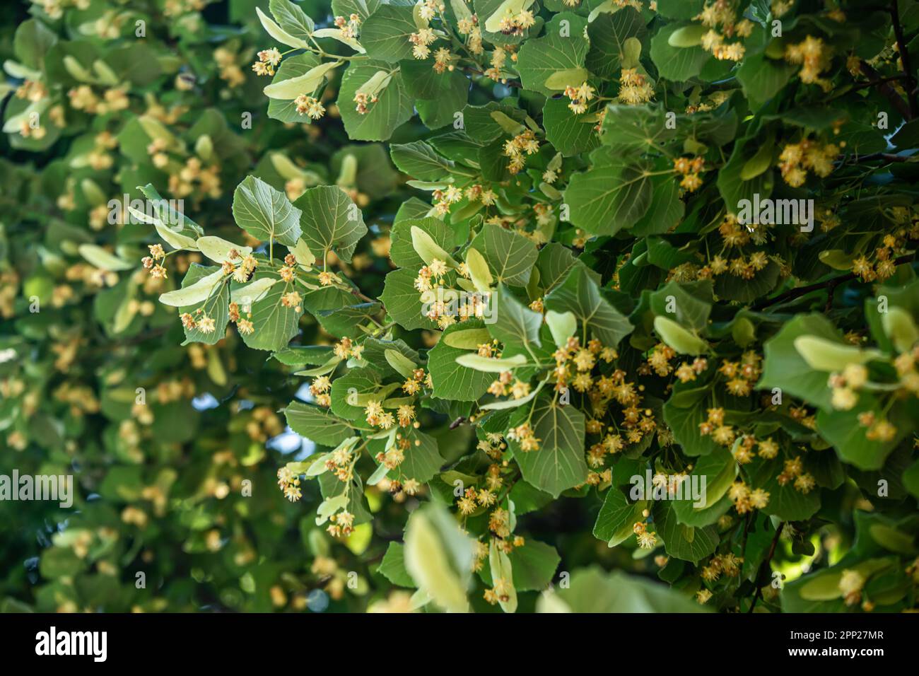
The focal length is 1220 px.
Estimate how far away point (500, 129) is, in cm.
100.0
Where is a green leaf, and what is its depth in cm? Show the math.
Pixel: (552, 446)
Endpoints: (547, 395), (557, 497)
Span in the image = √((557 − 547)² + (497 − 395)²) = 102 px
Actual span ≈ 7.0 cm
Depth = focal length × actual span / span in the image = 1220 × 7.0 / 102 = 83.7 cm
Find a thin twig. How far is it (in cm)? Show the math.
Pixel: (765, 565)
Endpoints: (749, 612), (781, 522)
Span in the image = √((781 − 749)² + (612 − 522)²) = 96 px
Actual span ≈ 7.5 cm
Depth = focal length × actual span / span in the image = 1220 × 7.5 / 96 = 95.3 cm
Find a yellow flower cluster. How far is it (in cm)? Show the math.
Pixel: (807, 161)
Endpoints: (780, 169), (843, 144)
Span in the image = √((843 − 780)² + (169 − 144)²) = 68 px
Actual span ≈ 4.6 cm
Depth = focal length × actual span / span in the image = 1220 × 4.6 / 68 = 82.5 cm
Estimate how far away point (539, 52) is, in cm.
93.6
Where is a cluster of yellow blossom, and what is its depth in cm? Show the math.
Pixel: (582, 365)
Endpoints: (555, 363), (616, 358)
Span in the image = √((616 − 555)² + (363 − 358)²) = 61 px
Actual span ≈ 4.1 cm
Depth = focal length × actual span / span in the image = 1220 × 4.1 / 61 = 82.0 cm
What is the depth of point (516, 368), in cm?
83.3
